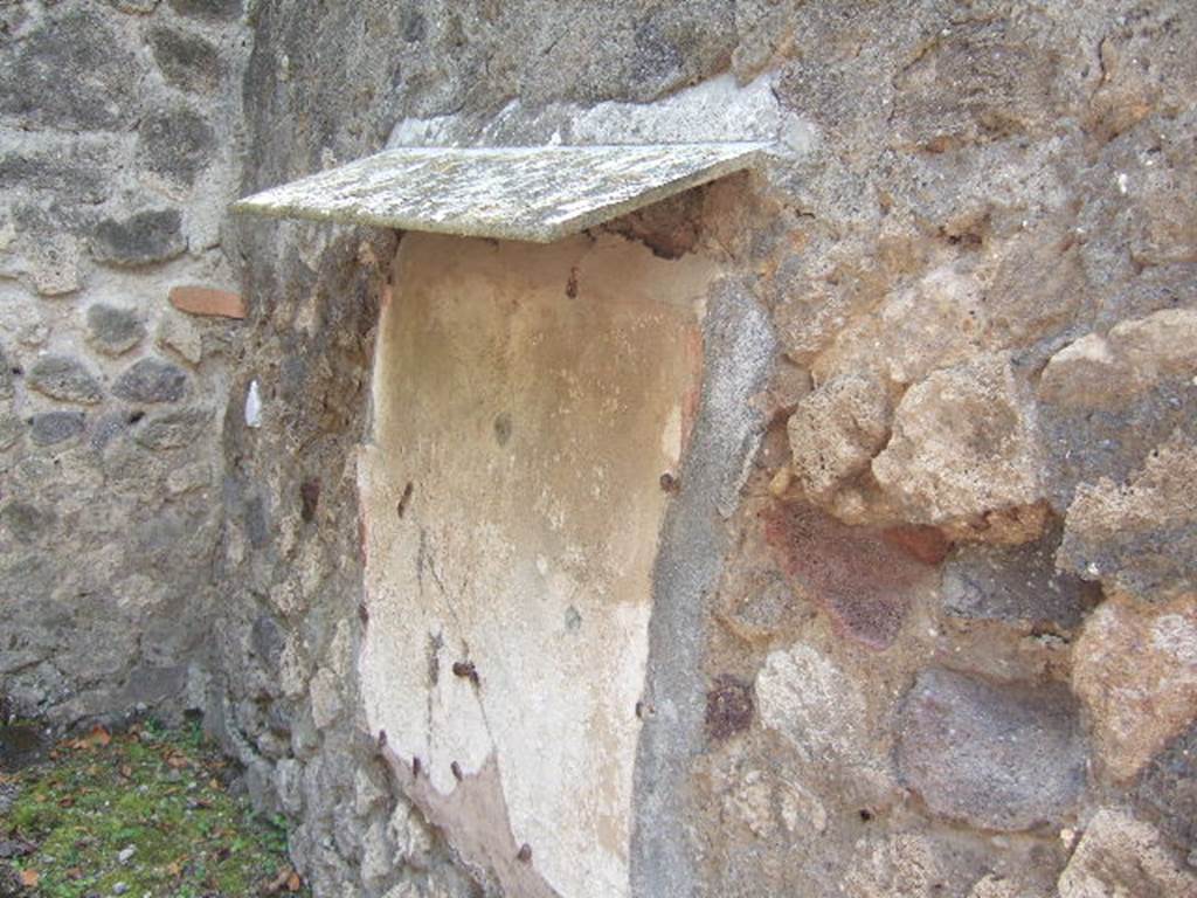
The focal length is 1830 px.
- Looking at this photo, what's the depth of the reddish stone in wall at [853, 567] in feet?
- Roughly 5.9 feet
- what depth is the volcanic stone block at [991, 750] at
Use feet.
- Roughly 5.5 feet
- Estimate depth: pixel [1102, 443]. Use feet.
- Roughly 5.2 feet
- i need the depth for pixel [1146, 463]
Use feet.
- Roughly 5.1 feet
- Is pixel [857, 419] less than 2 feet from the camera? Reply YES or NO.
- NO
